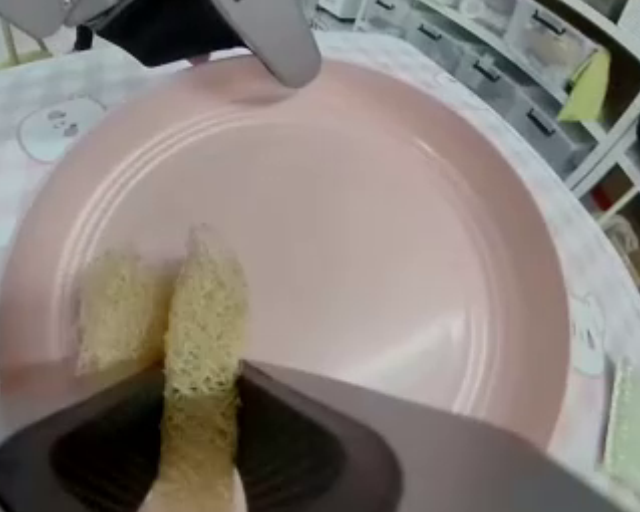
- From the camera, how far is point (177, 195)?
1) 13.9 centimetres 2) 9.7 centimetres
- 1) 13.9 centimetres
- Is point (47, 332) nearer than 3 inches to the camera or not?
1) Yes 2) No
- 2) No
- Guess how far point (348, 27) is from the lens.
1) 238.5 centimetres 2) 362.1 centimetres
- 1) 238.5 centimetres
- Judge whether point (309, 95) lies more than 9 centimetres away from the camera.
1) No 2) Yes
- 2) Yes
